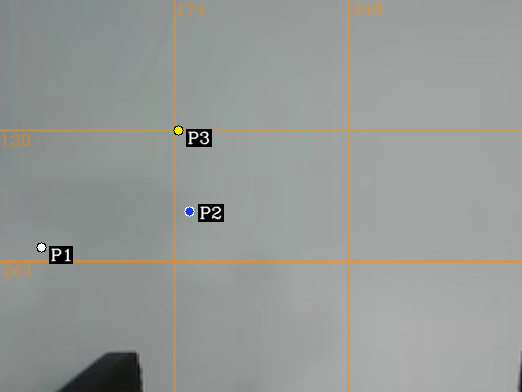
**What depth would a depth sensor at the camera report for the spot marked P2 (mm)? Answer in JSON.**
{"value_mm": 431}

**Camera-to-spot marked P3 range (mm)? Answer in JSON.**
{"value_mm": 472}

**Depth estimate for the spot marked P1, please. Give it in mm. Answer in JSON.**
{"value_mm": 418}

